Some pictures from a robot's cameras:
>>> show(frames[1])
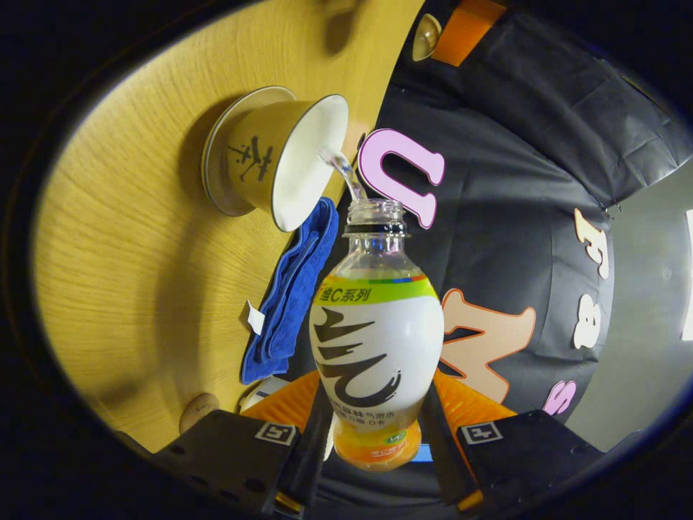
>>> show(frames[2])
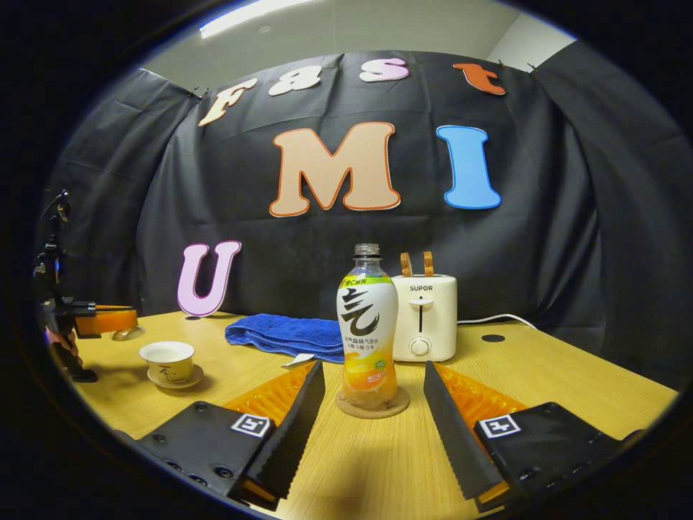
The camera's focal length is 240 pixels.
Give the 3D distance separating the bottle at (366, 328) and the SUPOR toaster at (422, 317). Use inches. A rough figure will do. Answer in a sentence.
A string stretched from the bottle at (366, 328) to the SUPOR toaster at (422, 317) would measure 7 inches.

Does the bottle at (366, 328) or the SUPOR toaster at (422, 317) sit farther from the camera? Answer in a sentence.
Of the bottle at (366, 328) and the SUPOR toaster at (422, 317), the more remote from the camera is the SUPOR toaster.

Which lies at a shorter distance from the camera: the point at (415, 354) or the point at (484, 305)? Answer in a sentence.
The nearer to the camera, of the point at (415, 354) and the point at (484, 305), is the point at (415, 354).

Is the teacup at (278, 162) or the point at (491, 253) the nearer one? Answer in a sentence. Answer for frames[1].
Comparing the teacup at (278, 162) and the point at (491, 253), the smaller distance from the camera belongs to the teacup at (278, 162).

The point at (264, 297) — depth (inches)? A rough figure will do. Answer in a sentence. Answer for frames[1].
The distance from the camera to the point at (264, 297) comes out to 14 inches.

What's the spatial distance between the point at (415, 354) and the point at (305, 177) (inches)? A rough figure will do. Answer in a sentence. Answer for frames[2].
The estimated distance from the point at (305, 177) to the point at (415, 354) is 24 inches.

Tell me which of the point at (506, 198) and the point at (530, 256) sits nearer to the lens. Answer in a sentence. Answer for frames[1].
Of the point at (506, 198) and the point at (530, 256), the lower depth value goes to the point at (530, 256).

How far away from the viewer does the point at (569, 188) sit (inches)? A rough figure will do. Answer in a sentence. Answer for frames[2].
From where the picture was taken, the point at (569, 188) is about 18 inches away.

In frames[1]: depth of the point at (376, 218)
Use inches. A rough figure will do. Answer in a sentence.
The photo places the point at (376, 218) at a depth of 4 inches.

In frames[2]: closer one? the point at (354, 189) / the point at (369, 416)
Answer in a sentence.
Between the point at (354, 189) and the point at (369, 416), the lens is nearest to the point at (369, 416).

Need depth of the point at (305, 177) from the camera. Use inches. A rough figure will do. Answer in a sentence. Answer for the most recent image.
The range from the camera to the point at (305, 177) is 26 inches.

